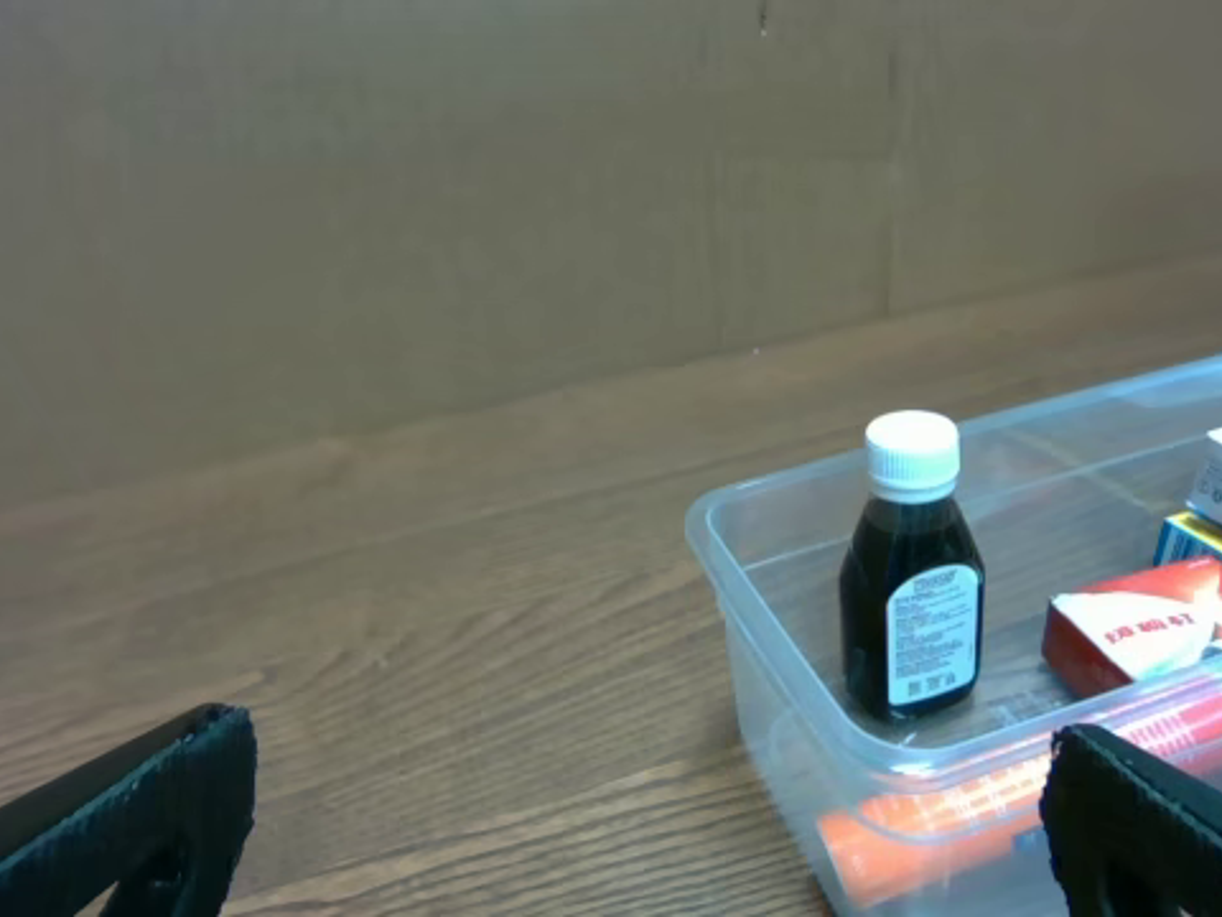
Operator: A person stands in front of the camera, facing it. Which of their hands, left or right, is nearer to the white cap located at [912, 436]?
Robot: Left
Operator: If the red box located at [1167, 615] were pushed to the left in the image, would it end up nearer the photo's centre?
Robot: Yes
